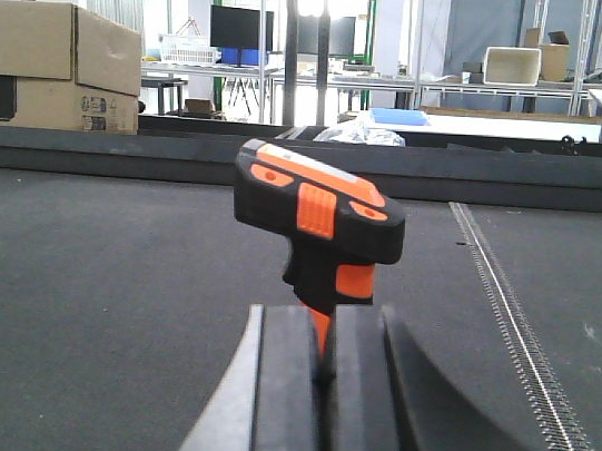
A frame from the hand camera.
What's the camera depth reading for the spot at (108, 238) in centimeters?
69.3 centimetres

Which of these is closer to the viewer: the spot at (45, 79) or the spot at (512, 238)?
the spot at (512, 238)

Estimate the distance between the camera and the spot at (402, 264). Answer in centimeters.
64.4 centimetres

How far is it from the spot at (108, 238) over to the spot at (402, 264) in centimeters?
36.2 centimetres

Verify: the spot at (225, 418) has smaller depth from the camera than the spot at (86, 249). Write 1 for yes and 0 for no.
1

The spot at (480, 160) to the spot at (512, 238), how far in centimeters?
19.4 centimetres

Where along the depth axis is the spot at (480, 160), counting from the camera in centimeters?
89.4 centimetres

